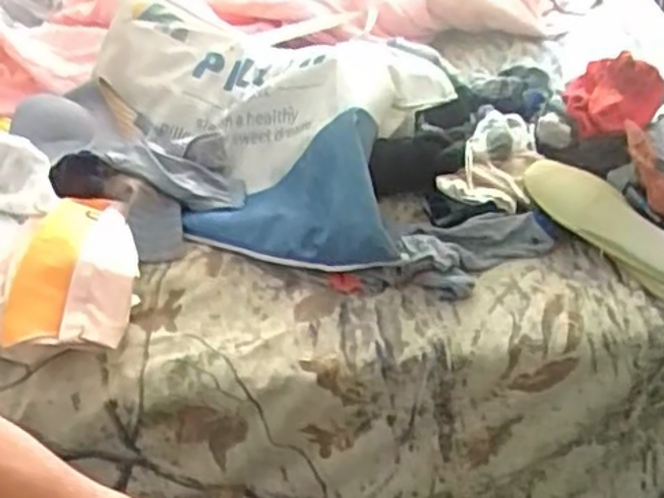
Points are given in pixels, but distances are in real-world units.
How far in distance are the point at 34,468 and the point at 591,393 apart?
27.43 inches

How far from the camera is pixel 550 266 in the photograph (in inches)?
38.05

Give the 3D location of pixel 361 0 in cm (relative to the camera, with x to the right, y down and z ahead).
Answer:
(5.2, -42.7, 138.3)

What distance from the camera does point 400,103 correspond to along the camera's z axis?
3.480 ft

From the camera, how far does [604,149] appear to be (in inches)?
40.23

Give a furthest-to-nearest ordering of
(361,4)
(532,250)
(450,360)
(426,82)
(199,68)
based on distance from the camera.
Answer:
(361,4) → (199,68) → (426,82) → (532,250) → (450,360)

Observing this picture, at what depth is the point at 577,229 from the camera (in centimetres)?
97.4

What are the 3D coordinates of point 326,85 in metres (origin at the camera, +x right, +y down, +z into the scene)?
(-0.007, -0.214, 1.054)

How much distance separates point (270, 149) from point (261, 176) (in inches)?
1.57

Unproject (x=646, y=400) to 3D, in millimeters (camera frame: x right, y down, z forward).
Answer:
(369, 177, 944)

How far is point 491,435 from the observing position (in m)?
0.95

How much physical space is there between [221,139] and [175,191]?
0.13 metres

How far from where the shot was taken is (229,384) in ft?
2.94

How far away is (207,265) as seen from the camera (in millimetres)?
1014

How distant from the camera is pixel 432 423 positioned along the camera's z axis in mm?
934

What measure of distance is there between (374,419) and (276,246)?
0.24m

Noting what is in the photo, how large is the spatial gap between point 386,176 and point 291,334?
0.883 feet

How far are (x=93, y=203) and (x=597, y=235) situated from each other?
62.3 centimetres

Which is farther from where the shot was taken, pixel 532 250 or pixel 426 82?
pixel 426 82

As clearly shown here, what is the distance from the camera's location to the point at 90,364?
94.1 cm

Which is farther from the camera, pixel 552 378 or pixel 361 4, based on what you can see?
pixel 361 4

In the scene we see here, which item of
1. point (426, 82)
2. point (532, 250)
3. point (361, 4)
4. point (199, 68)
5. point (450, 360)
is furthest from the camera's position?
point (361, 4)

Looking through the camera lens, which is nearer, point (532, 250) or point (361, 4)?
point (532, 250)
